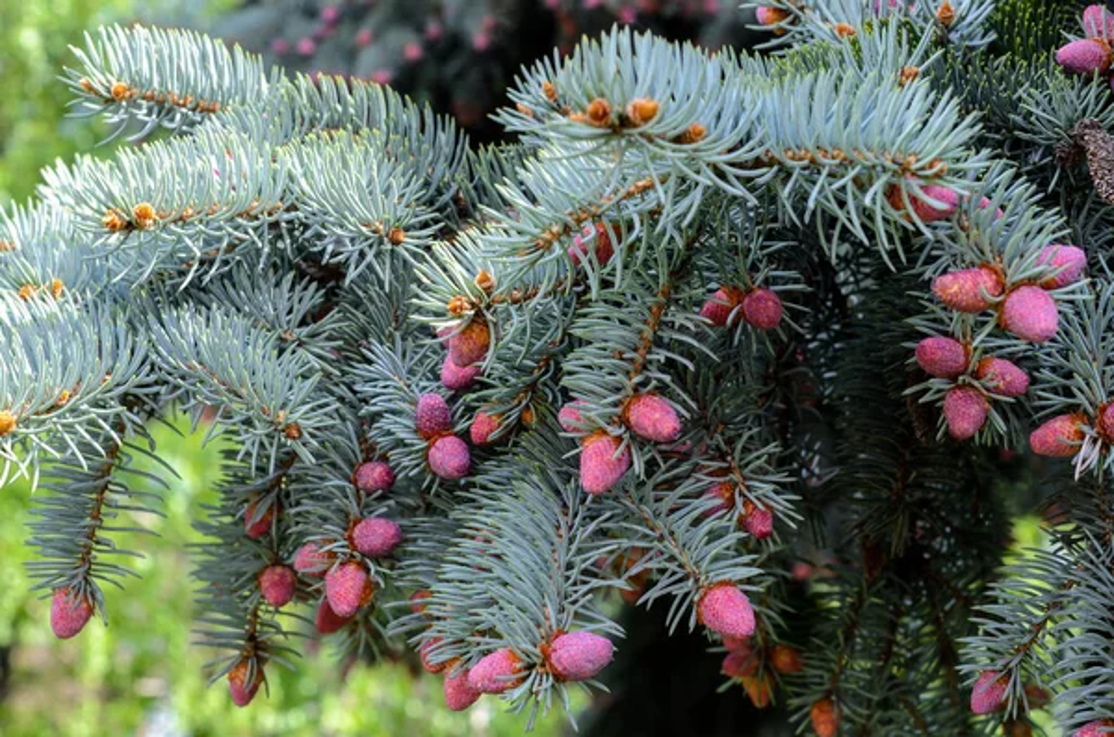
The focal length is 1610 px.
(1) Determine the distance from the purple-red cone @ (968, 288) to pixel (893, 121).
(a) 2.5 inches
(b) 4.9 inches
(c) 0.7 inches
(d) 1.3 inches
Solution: a
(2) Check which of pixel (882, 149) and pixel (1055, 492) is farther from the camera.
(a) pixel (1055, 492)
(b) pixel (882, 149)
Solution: a
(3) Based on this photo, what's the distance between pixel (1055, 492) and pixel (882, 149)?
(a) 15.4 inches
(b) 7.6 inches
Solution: b
